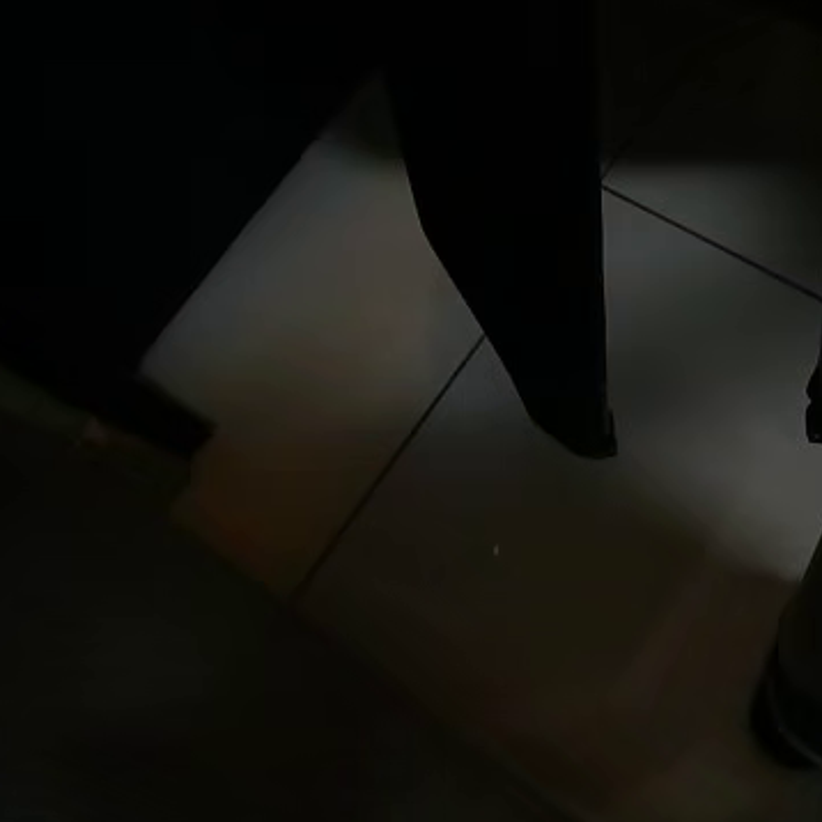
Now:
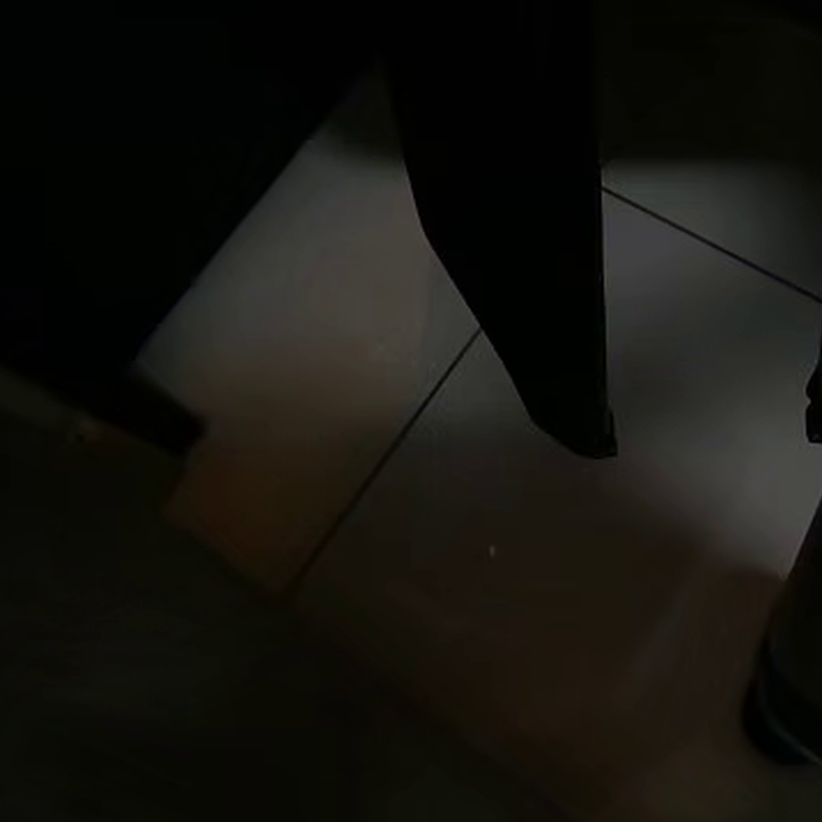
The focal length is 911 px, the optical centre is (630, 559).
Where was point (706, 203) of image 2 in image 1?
[710, 204]
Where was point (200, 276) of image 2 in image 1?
[206, 281]
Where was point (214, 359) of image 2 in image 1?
[220, 363]
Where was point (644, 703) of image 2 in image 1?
[649, 706]
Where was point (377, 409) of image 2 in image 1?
[382, 412]
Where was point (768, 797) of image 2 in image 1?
[774, 801]
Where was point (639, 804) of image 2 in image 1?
[645, 808]
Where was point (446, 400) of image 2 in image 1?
[451, 403]
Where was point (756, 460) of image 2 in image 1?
[761, 461]
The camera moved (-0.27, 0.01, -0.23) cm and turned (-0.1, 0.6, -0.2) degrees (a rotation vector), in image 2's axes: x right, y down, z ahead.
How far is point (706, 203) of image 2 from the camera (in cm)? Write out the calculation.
Same point in image 1: (710, 204)
Lens distortion: small
Without the rotation = (710, 204) rotated by (0.1, -0.6, 0.2) degrees = (702, 203)
Shift in x = 702 - 706 = -4 px, too small to triangulate
Depth ≈ 67.2 cm
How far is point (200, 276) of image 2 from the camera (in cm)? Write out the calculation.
Same point in image 1: (206, 281)
Lens distortion: small
Without the rotation = (206, 281) rotated by (0.1, -0.6, 0.2) degrees = (195, 276)
Shift in x = 195 - 200 = -5 px, too small to triangulate
Depth ≈ 72.6 cm
